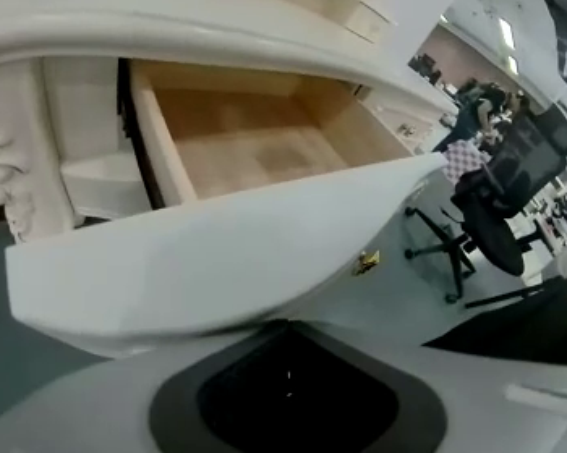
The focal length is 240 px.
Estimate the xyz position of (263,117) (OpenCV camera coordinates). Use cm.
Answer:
(-3.2, -17.1, 35.7)

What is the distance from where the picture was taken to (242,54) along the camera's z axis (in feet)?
0.64

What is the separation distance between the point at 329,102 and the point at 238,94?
155 millimetres

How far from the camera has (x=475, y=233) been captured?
3.476ft

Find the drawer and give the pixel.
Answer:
(206,253)

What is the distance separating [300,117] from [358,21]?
401 millimetres

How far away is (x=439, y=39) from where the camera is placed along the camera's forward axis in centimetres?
418.5

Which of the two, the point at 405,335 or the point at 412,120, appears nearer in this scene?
the point at 412,120

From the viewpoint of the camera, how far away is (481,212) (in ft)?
3.89

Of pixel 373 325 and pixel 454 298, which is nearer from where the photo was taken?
pixel 373 325

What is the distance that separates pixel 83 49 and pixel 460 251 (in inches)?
80.23

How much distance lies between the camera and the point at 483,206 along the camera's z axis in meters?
1.26

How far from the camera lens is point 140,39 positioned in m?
0.14

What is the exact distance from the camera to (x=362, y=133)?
1.191 ft

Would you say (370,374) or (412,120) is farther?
(412,120)

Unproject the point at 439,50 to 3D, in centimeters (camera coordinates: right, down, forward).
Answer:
(376.5, -414.2, 434.7)

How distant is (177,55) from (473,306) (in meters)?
2.06

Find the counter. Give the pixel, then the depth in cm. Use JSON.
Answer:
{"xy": [144, 39], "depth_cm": 13.8}

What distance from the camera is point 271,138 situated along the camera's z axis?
1.117 ft
